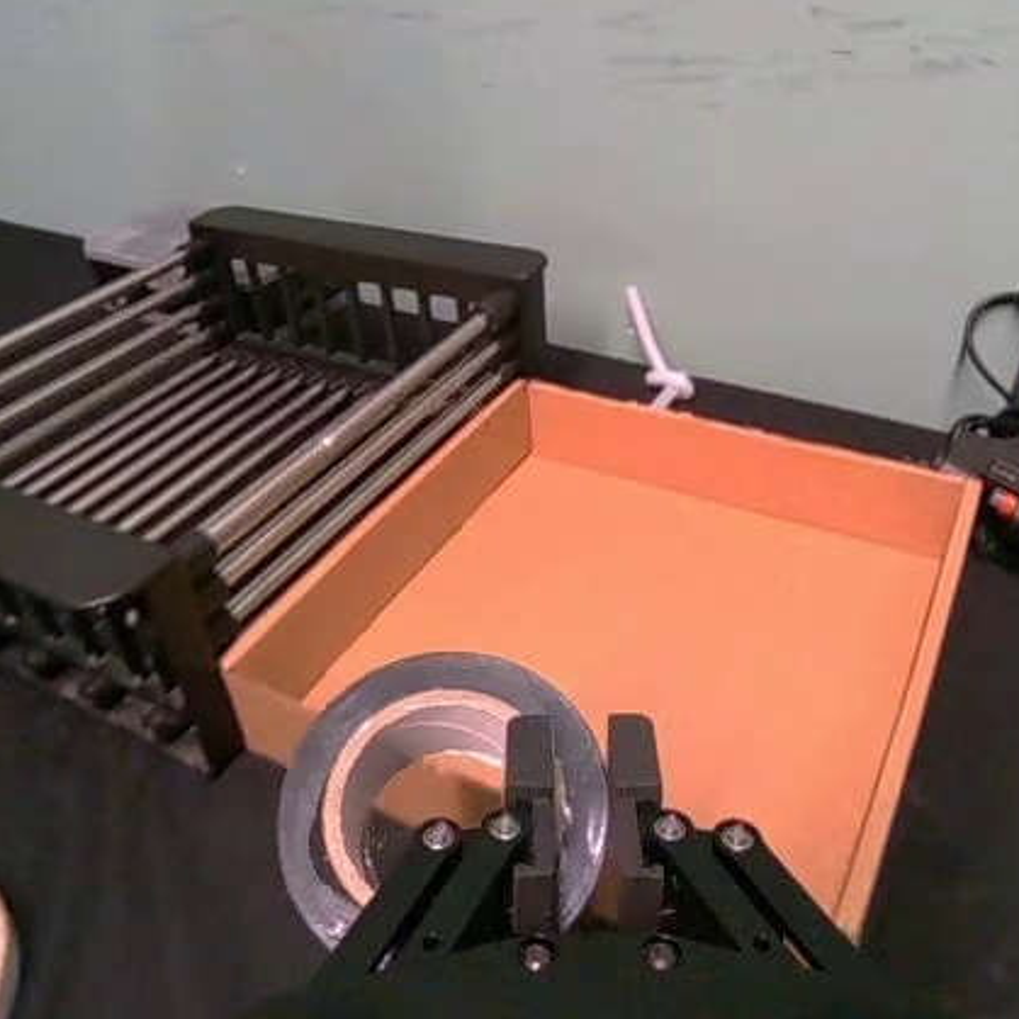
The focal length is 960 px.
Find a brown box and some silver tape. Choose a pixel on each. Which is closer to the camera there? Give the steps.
Brown box: at (738, 584), depth ≈ 37.6 cm
Silver tape: at (438, 704), depth ≈ 18.6 cm
Depths: 18.6 < 37.6
Closer: silver tape
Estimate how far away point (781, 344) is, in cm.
49.1
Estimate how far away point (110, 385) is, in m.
0.482
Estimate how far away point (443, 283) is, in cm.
44.4
